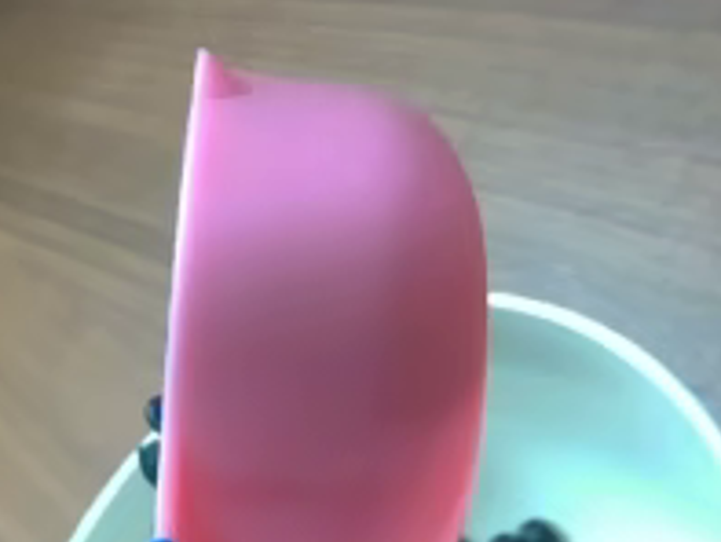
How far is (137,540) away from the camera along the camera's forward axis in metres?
0.279

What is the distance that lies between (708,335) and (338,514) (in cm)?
22.7

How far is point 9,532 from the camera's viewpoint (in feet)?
1.517

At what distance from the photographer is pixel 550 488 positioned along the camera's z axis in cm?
26.5

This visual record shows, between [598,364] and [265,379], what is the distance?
11.2 centimetres

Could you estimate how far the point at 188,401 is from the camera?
0.421 ft

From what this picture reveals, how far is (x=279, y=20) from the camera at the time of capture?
21.93 inches

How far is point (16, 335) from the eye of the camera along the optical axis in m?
0.540

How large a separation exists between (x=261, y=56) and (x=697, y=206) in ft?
0.806

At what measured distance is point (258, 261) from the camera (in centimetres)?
13.2

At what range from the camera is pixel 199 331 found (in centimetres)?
12.9

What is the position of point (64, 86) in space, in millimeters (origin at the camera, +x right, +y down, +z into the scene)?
(-164, -102, 651)

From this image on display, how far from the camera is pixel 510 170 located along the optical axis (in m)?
0.417

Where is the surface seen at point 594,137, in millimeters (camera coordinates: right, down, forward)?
(73, -42, 404)

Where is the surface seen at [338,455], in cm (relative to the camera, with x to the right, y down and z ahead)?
(-0.3, 2.1, 13.2)

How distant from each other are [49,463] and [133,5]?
0.943 ft
